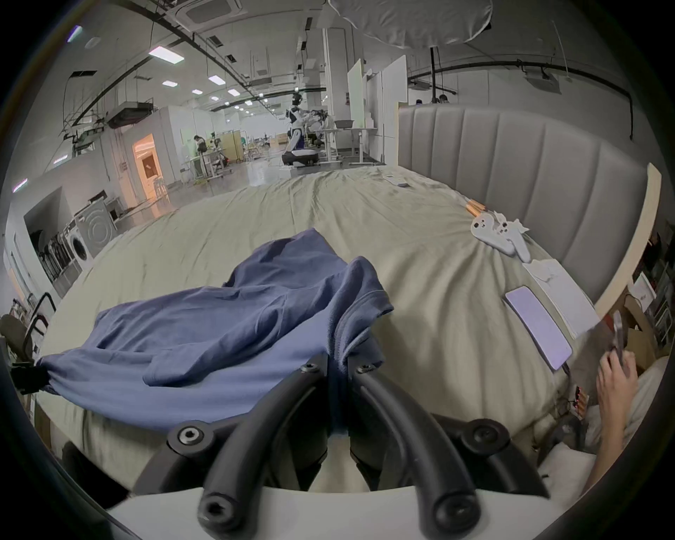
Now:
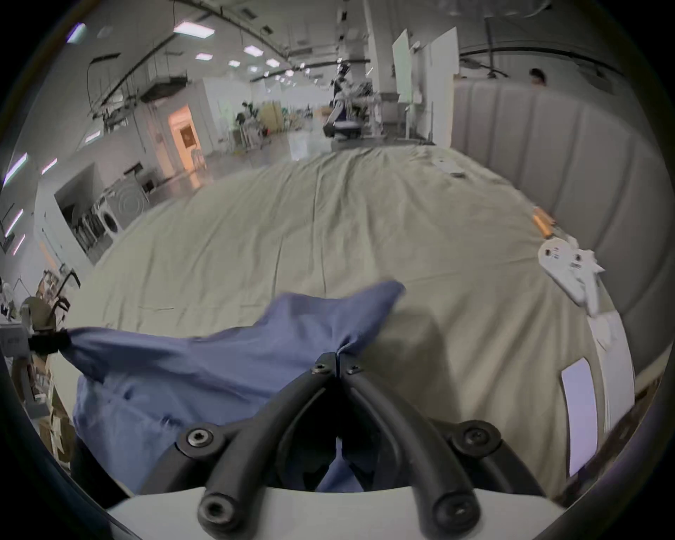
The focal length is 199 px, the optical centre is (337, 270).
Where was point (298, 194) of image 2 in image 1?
[276, 207]
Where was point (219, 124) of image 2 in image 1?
[181, 153]
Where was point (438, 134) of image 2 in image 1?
[388, 155]
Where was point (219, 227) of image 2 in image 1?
[210, 236]
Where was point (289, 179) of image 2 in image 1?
[265, 198]
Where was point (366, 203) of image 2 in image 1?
[333, 209]
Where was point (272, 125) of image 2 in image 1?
[232, 154]
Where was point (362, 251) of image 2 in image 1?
[335, 238]
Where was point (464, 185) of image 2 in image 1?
[408, 192]
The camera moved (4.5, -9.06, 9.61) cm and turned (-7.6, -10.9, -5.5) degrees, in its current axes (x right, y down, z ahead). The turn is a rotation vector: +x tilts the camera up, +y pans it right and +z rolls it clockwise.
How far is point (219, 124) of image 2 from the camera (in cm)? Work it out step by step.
In image 1: (181, 153)
Lens distortion: too large to triangulate
Estimated depth ≈ 456.4 cm
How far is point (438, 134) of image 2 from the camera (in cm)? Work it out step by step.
In image 1: (388, 155)
Lens distortion: too large to triangulate
Estimated depth ≈ 225.9 cm
